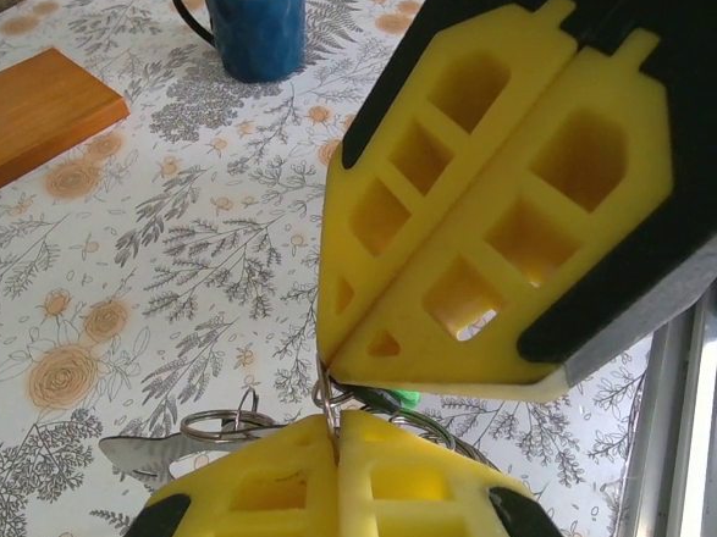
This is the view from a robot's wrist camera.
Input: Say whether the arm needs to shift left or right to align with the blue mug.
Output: left
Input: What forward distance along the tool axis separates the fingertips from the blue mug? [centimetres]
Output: 37.6
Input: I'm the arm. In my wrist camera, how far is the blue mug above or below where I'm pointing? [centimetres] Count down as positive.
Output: -8.2
